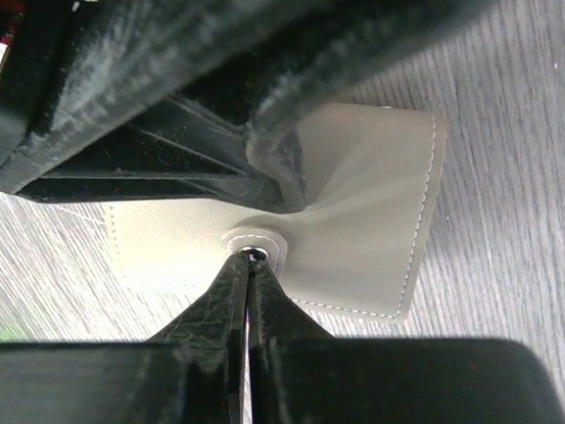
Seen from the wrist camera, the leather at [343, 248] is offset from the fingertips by 3.0 centimetres right.
